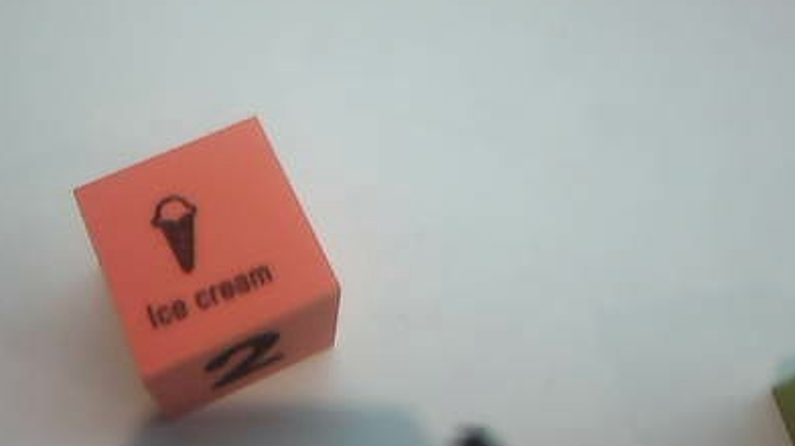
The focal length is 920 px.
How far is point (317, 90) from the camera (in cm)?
30.0
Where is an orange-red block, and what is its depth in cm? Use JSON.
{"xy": [224, 286], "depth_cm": 21.5}
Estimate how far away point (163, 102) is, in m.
0.30
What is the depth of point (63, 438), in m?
0.25
